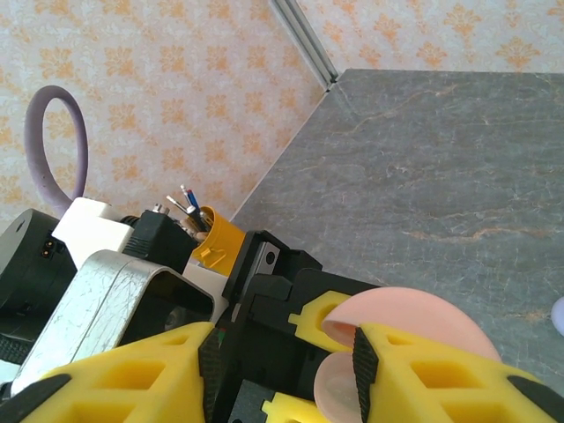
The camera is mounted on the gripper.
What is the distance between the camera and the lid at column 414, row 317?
8.8 cm
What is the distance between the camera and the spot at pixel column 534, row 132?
46.8 cm
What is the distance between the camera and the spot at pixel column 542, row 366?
33.8 cm
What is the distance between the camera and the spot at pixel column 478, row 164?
49.0 cm
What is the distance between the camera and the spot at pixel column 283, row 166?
74.8 cm
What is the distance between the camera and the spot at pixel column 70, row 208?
11.7 cm
